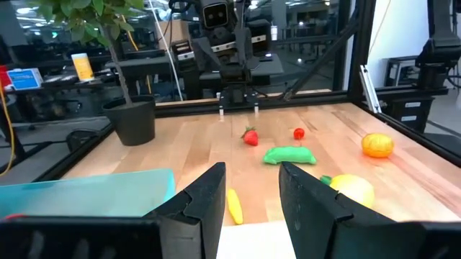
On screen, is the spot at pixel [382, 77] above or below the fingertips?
Above.
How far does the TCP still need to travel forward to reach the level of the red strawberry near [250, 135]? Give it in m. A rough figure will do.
Approximately 0.38m.
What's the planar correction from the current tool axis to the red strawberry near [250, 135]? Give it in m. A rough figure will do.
0.03m right, 0.13m down.
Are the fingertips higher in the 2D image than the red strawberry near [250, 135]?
No.
